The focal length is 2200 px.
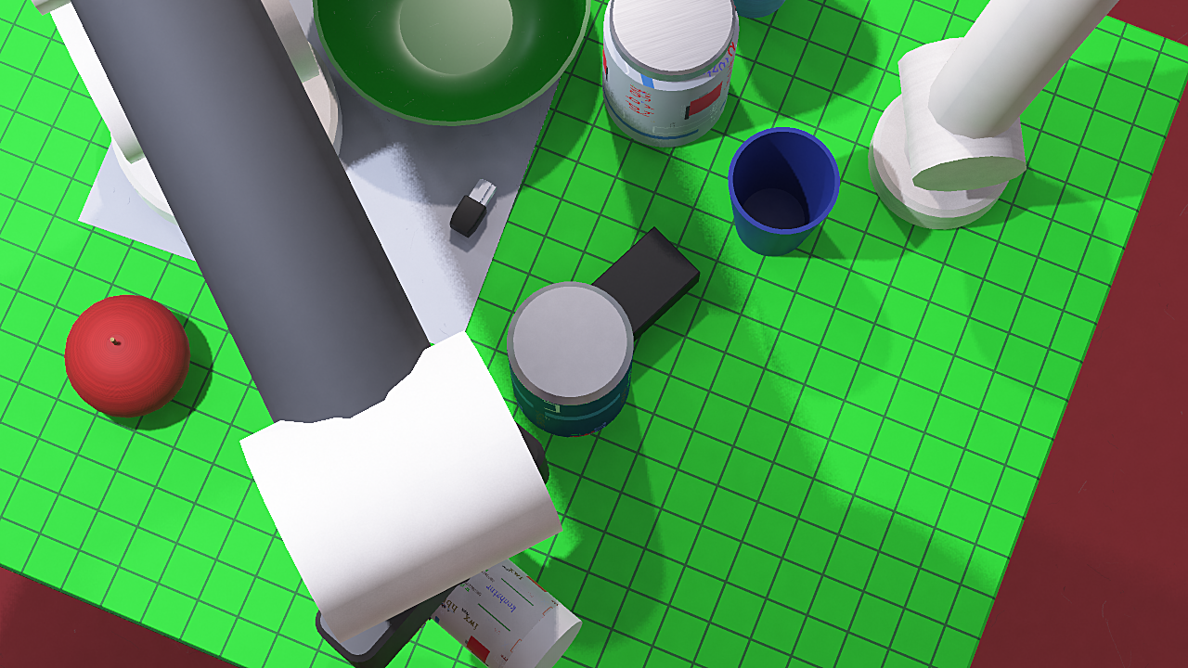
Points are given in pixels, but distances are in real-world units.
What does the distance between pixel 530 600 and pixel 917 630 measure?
10.21 inches

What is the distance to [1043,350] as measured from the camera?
1387 millimetres

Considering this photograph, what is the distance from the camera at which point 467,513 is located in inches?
39.93

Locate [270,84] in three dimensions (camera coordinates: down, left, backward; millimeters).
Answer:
(-120, 155, -1054)

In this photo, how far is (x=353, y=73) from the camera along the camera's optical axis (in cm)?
138.5

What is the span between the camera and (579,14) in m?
1.391

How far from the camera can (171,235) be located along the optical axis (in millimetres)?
1401

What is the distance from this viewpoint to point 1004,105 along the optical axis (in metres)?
1.226

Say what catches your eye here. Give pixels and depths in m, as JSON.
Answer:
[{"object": "can", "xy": [570, 358], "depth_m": 1.272}, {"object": "box", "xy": [649, 280], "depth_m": 1.370}]

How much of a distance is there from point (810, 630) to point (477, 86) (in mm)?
406

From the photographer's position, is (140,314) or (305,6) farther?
(305,6)

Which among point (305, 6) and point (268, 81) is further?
point (305, 6)

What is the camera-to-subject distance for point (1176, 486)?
91.47 inches

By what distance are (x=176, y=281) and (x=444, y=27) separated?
9.38 inches

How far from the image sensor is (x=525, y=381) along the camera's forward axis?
127.1 centimetres

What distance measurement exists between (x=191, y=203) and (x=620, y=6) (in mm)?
349

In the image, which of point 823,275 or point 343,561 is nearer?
point 343,561

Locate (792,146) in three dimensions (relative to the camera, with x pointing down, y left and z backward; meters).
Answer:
(-0.115, -0.121, -1.344)
